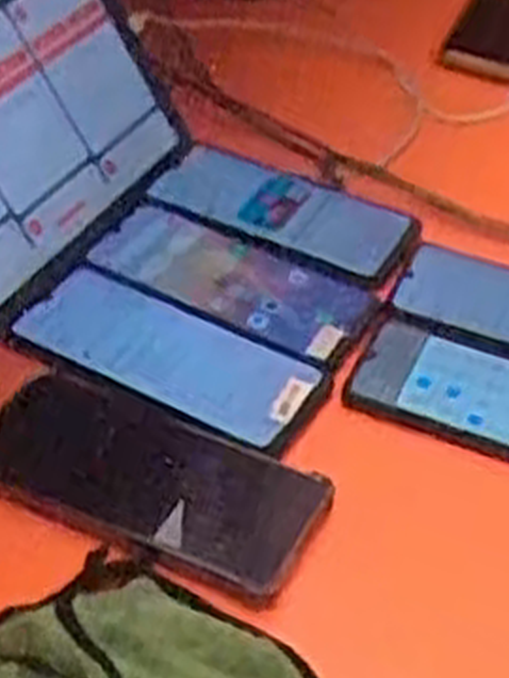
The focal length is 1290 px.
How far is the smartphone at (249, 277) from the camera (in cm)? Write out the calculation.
Edges: (105, 235), (361, 337)
Actual size parallel to the image plane ≈ 15.7 cm
Size in the image = √((361 - 105)² + (337 - 235)²) = 276 px
Depth = focal length × actual size / size in the image = 1290 × 15.7 / 276 = 73.4 cm
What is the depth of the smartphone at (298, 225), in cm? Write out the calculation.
Edges: (173, 165), (402, 256)
Actual size parallel to the image plane ≈ 15.1 cm
Size in the image = √((402 - 173)² + (256 - 165)²) = 246 px
Depth = focal length × actual size / size in the image = 1290 × 15.1 / 246 = 79.2 cm
